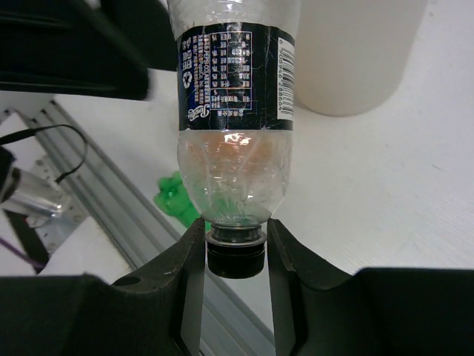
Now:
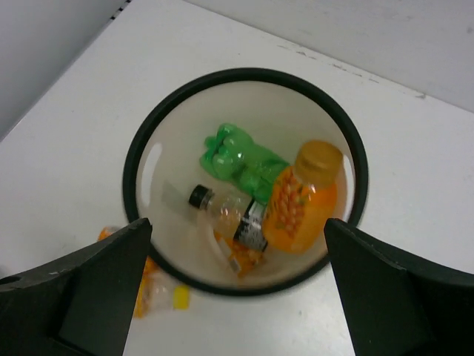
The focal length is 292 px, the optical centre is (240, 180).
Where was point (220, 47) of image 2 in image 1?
out of view
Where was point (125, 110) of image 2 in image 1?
out of view
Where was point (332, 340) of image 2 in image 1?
[426, 171]
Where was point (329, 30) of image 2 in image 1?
out of view
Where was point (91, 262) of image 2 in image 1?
on the gripper
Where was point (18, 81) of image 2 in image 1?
out of view
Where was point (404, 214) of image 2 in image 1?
out of view
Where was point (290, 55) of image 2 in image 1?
out of view
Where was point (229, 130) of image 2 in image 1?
out of view
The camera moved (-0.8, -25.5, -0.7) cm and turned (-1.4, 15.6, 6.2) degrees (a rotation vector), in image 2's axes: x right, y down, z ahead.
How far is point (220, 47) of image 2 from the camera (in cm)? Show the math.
Same point in image 1: out of view, so can't triangulate
Depth by eye ≈ 59.3 cm
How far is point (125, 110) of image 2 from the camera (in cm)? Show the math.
Same point in image 1: out of view, so can't triangulate
Depth by eye ≈ 55.9 cm
